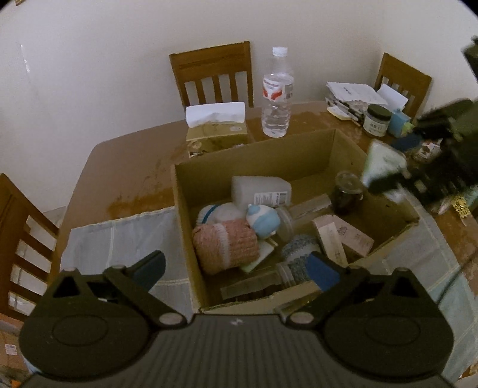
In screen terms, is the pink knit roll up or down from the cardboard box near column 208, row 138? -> down
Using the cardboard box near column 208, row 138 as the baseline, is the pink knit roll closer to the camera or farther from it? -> closer
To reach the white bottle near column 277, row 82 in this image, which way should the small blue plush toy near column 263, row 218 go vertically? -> up
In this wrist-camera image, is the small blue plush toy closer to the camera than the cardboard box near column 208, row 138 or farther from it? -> closer
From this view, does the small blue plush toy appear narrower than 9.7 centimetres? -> Yes.
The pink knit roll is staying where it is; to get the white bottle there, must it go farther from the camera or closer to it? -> closer
